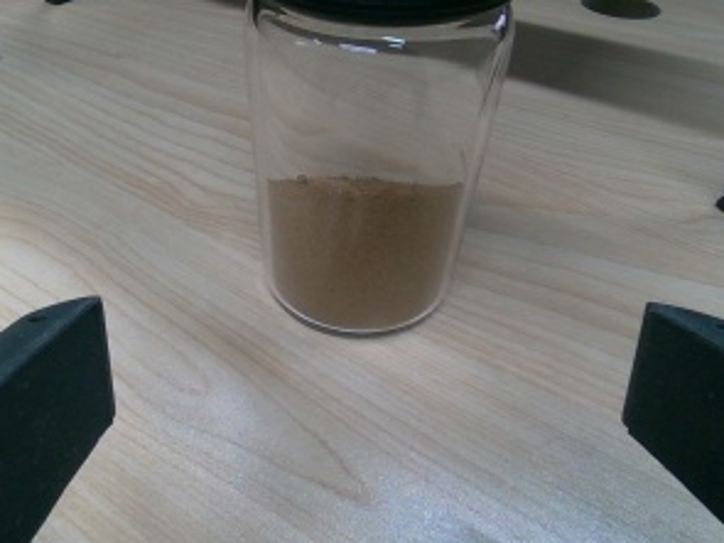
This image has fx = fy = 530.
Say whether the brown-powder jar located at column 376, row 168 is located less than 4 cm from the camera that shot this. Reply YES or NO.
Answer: NO.
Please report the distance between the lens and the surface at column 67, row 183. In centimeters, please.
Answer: About 16.3 cm.
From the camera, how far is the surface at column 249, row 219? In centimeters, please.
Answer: About 15.4 cm.
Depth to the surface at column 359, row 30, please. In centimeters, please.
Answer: About 8.0 cm.
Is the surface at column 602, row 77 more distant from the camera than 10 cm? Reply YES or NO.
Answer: YES.
